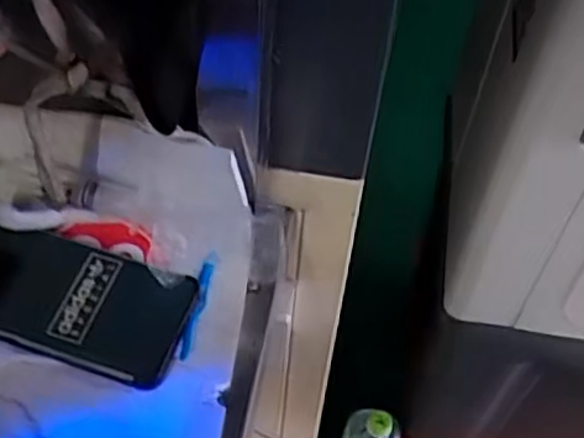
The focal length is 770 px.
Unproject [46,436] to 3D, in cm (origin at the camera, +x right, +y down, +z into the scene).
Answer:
(-14.2, 12.6, 44.9)

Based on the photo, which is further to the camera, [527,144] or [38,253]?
[527,144]

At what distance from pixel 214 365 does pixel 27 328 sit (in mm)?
117

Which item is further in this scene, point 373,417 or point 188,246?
point 373,417

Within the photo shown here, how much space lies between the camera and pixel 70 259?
504 mm

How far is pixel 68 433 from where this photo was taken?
450 mm

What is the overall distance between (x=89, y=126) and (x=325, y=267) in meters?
0.225

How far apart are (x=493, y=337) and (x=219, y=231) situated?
0.424 m

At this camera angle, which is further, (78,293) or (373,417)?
(373,417)

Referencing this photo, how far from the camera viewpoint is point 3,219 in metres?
0.497

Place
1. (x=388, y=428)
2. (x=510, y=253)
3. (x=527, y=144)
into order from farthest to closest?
(x=388, y=428), (x=510, y=253), (x=527, y=144)

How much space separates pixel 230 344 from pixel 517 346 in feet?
1.380

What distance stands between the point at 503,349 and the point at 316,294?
0.267m

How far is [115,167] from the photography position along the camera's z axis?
1.721 feet

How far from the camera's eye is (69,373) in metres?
0.473

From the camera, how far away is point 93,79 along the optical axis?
40.8cm

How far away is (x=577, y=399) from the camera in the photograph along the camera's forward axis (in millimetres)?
958

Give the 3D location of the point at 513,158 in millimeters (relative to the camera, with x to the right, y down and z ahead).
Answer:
(182, -50, 635)

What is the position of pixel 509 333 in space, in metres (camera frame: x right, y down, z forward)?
(0.225, 0.119, 0.801)

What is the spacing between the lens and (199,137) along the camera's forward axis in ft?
1.561

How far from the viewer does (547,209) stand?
645 millimetres

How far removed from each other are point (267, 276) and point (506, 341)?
0.421 meters

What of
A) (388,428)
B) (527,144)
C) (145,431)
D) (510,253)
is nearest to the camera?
(145,431)
